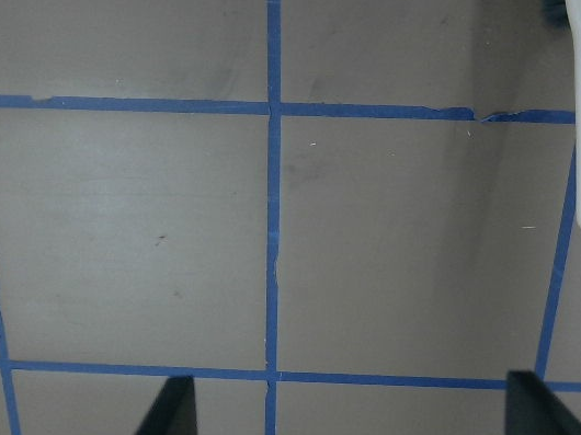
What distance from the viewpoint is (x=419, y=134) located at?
0.389 m

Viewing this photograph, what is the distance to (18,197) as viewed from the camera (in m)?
0.430

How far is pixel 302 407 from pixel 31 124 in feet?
1.107

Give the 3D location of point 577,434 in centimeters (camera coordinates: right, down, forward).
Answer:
(6.3, 4.8, 11.0)

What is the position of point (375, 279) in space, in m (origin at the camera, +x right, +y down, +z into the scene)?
(0.072, 0.053, 0.431)

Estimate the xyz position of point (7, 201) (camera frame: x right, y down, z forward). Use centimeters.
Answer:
(-23.6, -1.4, 43.2)

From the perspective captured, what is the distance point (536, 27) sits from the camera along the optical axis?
0.358m

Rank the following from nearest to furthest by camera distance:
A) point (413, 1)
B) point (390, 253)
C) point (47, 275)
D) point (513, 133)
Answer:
point (413, 1) < point (513, 133) < point (390, 253) < point (47, 275)

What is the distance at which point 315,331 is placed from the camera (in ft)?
1.479

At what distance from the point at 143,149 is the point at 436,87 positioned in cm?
23.5

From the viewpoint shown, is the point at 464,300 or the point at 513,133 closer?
the point at 513,133

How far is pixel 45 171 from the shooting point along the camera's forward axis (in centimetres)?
42.1

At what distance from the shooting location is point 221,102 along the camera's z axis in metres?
0.393

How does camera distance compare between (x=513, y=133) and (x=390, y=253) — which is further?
(x=390, y=253)

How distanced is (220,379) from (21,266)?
201 mm

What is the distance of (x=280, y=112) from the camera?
391 mm

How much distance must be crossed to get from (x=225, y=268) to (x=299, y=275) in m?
0.064

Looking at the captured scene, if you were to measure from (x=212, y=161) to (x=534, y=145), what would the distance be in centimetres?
25.4

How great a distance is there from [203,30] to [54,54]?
4.61 inches

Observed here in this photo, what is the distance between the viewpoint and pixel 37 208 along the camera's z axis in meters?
0.432

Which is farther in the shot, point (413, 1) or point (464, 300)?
point (464, 300)

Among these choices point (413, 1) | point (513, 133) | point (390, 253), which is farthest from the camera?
point (390, 253)

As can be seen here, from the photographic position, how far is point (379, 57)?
37.3 centimetres
